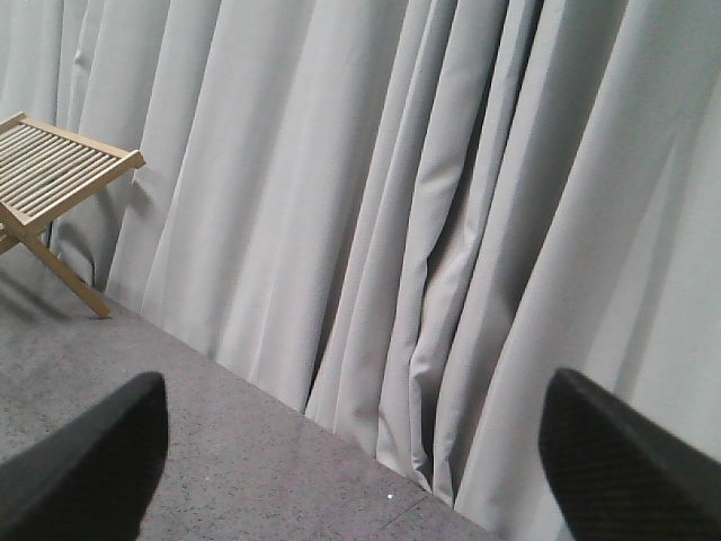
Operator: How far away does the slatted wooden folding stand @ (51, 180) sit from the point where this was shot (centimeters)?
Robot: 86.1 centimeters.
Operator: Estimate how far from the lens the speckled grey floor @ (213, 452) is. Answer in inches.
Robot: 23.6 inches.
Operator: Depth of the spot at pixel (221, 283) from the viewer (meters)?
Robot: 0.845 meters.
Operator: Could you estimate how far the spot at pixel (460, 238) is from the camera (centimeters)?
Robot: 60.4 centimeters.
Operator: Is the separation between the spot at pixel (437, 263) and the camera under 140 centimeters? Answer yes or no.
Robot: Yes.
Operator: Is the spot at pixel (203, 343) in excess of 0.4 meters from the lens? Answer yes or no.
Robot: Yes.
